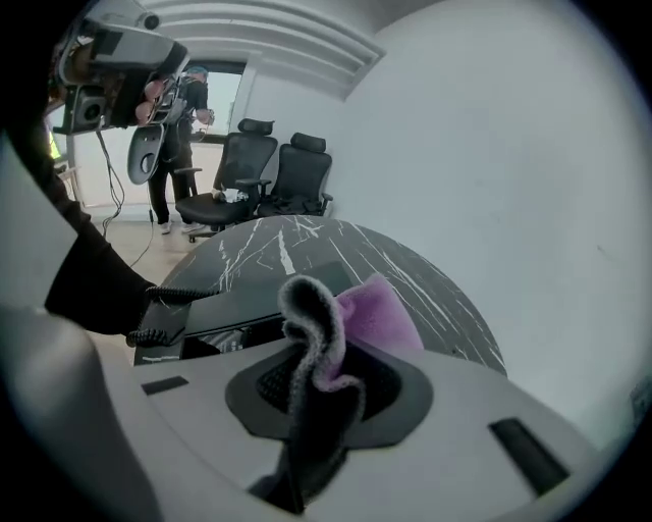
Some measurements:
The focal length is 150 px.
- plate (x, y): not in the image
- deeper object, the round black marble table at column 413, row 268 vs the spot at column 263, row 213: the spot at column 263, row 213
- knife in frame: false
